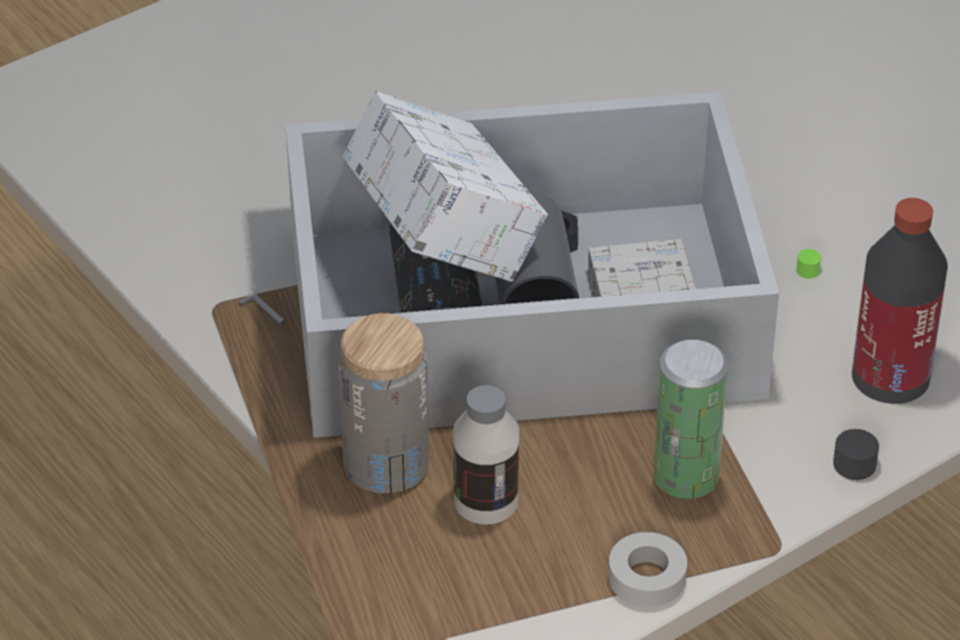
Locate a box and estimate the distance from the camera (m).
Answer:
(444, 187), 2.191 m

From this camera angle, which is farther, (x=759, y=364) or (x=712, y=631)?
(x=712, y=631)

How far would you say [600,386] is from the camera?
226.5 cm

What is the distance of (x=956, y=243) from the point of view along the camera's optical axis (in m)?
2.441

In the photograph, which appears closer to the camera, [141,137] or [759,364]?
[759,364]

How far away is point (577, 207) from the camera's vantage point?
8.068ft

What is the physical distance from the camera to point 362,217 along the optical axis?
2.437 metres

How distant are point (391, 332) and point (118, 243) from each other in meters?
0.393

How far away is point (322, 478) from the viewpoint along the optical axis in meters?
2.233

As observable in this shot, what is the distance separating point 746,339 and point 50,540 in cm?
122.8

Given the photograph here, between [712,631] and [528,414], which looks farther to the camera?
[712,631]

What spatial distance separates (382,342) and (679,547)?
0.282 meters

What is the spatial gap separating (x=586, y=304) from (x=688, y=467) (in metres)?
0.154

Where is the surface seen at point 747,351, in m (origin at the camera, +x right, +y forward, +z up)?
(0.219, 2.257, -0.026)

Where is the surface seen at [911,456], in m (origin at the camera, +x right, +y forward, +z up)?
(0.352, 2.252, -0.111)

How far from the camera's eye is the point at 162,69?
2.622m

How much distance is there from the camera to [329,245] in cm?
243.4

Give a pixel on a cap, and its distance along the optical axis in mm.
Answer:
(856,454), 2220 mm

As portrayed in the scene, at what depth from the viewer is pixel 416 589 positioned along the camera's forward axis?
214.7 centimetres
